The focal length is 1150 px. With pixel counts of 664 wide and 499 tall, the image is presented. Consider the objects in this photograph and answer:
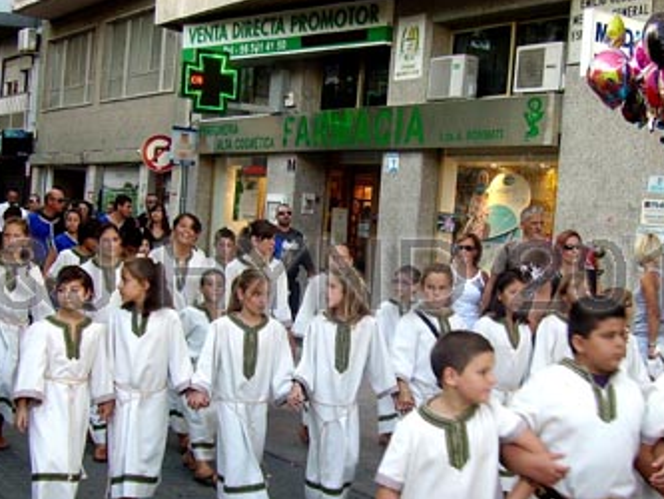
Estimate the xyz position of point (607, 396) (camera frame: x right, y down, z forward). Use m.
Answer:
(1.07, 0.57, 4.43)

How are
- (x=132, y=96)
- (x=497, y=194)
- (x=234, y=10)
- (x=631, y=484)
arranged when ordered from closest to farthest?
(x=631, y=484) < (x=497, y=194) < (x=234, y=10) < (x=132, y=96)

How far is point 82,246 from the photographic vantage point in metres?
10.8

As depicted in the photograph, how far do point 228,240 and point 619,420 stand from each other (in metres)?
7.23

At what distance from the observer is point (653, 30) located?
30.6 feet

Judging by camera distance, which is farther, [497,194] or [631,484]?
[497,194]

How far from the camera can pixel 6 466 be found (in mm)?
8764

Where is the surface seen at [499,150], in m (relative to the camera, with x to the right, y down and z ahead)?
(2.24, -1.32, 15.36)

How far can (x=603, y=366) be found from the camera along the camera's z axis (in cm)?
444

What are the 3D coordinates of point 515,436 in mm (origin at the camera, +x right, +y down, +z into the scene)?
(702, 713, 4376)

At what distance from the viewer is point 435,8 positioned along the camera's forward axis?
16.5 meters

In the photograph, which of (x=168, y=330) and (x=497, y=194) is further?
(x=497, y=194)

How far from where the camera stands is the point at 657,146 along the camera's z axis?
1261 cm

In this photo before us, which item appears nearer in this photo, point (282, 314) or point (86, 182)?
point (282, 314)

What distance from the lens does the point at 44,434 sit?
692 cm

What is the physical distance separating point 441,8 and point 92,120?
14.1 meters

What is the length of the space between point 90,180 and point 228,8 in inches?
378

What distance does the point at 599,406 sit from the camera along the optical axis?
4.40m

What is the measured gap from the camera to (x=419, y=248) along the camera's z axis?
53.1ft

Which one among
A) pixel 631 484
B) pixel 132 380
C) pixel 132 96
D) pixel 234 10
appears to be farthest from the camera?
pixel 132 96

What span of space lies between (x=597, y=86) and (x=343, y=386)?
417 cm

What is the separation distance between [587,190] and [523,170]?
1673mm

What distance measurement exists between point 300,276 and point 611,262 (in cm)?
440
